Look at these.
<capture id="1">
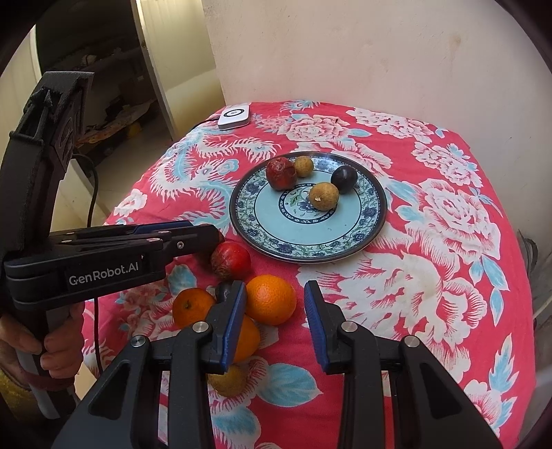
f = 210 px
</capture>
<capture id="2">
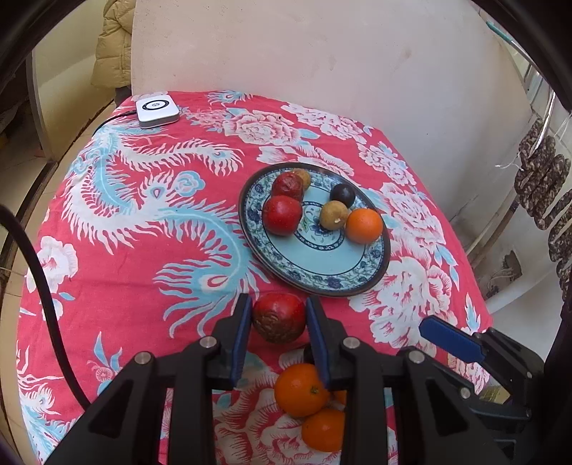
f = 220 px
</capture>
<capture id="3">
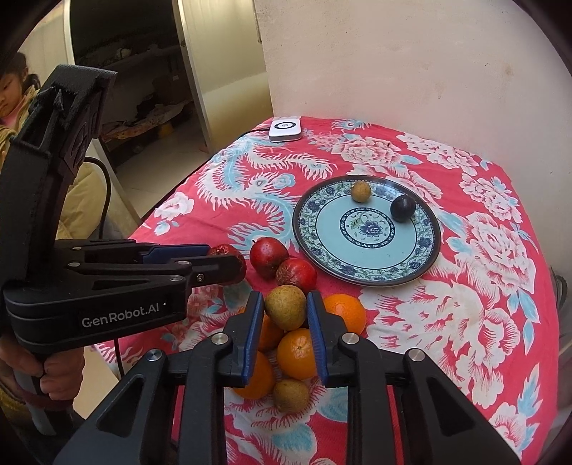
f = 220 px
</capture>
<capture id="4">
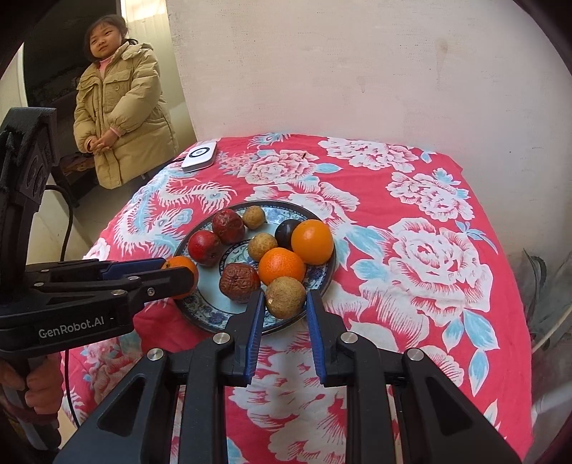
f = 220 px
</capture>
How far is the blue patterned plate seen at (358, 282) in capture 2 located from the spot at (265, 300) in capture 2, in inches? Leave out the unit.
3.6
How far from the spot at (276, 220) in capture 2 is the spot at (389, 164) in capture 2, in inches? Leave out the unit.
12.0
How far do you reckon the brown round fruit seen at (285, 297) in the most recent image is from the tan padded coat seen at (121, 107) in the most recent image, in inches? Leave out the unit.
31.3
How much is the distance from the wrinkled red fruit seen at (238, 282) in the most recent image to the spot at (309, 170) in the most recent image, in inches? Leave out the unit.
8.4
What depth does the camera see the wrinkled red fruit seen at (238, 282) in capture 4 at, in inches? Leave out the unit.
5.8
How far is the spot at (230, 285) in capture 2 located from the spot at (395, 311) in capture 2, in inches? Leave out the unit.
5.8
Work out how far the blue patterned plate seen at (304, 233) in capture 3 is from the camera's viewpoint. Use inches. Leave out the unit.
8.0
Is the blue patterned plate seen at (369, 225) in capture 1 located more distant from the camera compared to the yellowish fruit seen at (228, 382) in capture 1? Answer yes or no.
Yes.
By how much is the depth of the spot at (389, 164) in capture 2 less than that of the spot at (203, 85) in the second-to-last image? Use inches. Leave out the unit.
30.8
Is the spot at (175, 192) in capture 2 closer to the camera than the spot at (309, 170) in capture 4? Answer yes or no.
Yes.
